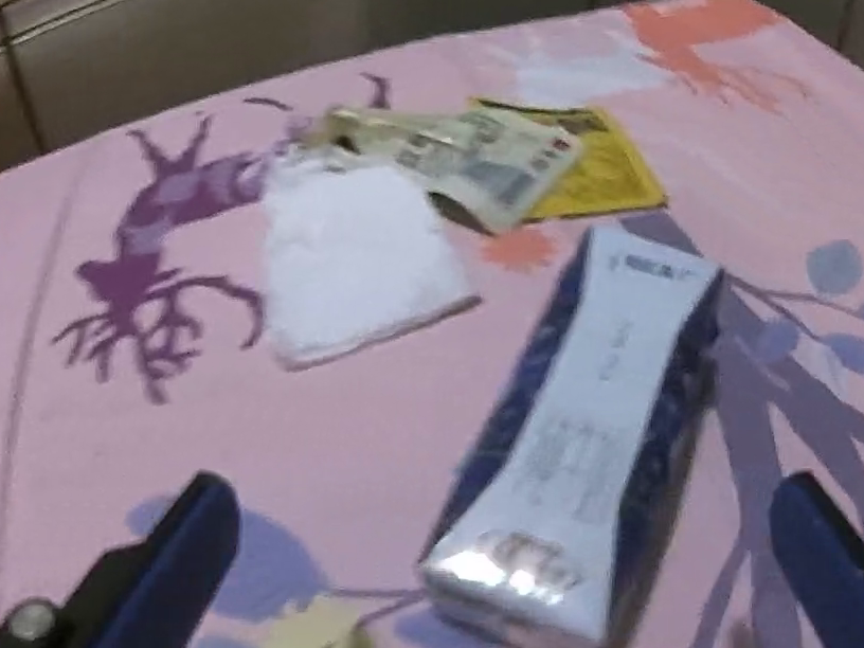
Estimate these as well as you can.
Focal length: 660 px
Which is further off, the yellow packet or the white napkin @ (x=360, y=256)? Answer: The yellow packet
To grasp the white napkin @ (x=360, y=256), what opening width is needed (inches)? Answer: Roughly 2.8in
